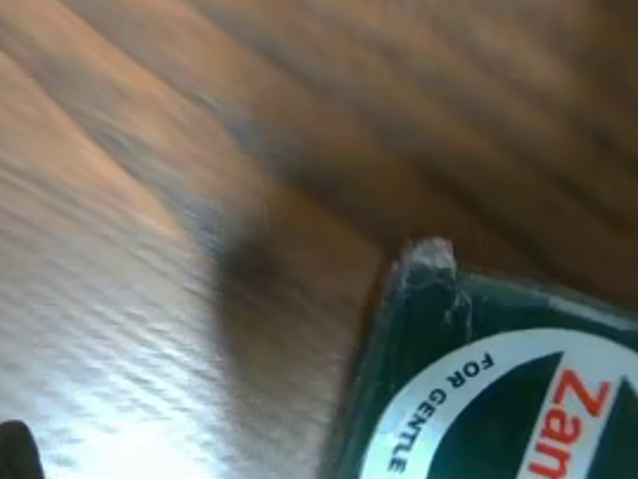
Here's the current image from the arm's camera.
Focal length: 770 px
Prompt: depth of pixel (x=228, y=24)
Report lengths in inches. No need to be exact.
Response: 6

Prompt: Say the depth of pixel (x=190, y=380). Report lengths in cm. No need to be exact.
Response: 14

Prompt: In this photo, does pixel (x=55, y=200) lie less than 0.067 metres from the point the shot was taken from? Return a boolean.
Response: false

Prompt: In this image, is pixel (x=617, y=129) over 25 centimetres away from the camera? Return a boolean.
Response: false

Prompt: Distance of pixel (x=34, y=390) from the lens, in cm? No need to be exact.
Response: 14

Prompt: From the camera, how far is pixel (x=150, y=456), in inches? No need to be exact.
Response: 6

